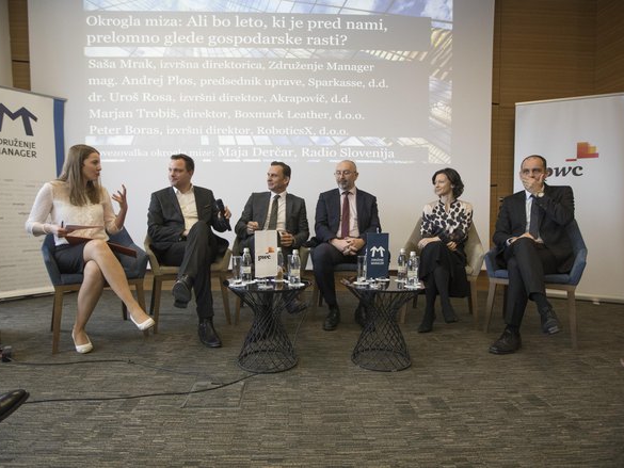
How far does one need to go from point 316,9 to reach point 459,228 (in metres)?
2.71

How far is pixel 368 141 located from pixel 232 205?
63.0 inches

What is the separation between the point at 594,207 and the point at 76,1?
5.66 m

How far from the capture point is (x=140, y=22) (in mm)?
4068

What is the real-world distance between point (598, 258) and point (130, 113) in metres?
5.01

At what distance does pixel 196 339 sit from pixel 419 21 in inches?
149

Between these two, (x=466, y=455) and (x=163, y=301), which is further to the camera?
(x=163, y=301)

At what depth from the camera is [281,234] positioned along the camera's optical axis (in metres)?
3.22

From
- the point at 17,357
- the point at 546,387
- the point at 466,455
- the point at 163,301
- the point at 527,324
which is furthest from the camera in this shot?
the point at 163,301

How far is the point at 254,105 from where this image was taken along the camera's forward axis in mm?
4133

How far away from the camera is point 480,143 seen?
4.18 metres

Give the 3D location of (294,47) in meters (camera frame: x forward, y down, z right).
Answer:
(4.11, -1.94, -0.18)

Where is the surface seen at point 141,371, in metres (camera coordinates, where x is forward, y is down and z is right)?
(2.22, 0.77, -0.95)

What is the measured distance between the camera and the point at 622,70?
412 cm

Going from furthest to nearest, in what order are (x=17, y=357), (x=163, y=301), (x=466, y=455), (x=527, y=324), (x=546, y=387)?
(x=163, y=301) → (x=527, y=324) → (x=17, y=357) → (x=546, y=387) → (x=466, y=455)

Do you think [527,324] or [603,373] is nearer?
[603,373]

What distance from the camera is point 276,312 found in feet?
7.54

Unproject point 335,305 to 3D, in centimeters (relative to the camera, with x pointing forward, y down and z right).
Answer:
(312, 57, 19)

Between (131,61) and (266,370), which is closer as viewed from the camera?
(266,370)

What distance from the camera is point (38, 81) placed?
13.7ft

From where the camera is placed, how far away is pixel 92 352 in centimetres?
252

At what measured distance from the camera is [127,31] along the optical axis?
161 inches

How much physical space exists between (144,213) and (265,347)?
7.89 ft
